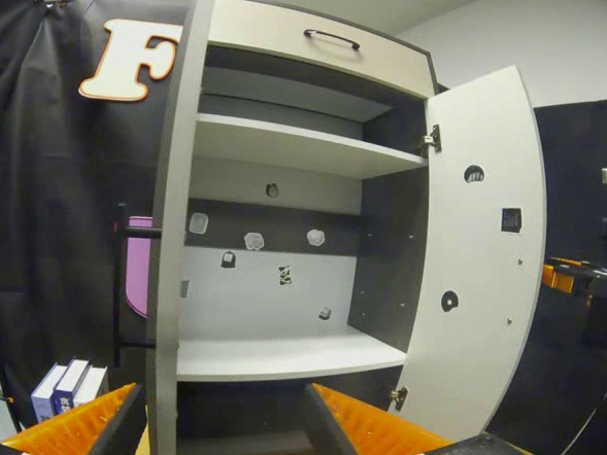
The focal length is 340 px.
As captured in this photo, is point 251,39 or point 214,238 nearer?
point 251,39

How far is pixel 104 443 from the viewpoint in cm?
7.2

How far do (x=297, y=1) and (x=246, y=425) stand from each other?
2.605 metres

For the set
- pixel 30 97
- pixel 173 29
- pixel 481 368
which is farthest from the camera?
pixel 173 29

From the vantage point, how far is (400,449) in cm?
8.5

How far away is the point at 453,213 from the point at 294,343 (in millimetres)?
440

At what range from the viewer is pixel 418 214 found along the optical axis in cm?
66.6

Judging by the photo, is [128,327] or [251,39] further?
[128,327]

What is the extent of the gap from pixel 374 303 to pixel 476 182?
406mm

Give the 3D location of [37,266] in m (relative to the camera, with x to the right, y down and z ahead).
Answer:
(-0.625, 0.099, 0.591)

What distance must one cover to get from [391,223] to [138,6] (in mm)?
979

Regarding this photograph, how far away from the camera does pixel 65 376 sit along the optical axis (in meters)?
0.430

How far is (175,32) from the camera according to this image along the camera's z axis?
0.721 meters

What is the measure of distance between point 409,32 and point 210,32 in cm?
245.5

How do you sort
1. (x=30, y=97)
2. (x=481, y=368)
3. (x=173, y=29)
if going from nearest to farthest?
1. (x=481, y=368)
2. (x=30, y=97)
3. (x=173, y=29)

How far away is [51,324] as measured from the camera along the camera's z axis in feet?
1.981

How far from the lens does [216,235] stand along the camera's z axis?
0.719m

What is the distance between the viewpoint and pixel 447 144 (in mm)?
587

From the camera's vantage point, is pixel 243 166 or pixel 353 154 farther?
pixel 243 166

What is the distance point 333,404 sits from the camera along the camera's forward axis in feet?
0.414

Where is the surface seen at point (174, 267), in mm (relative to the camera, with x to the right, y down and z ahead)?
(-83, 29, 200)

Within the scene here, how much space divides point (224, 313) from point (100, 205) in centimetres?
42.2

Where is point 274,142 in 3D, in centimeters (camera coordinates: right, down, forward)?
(-4.8, -18.0, 59.4)
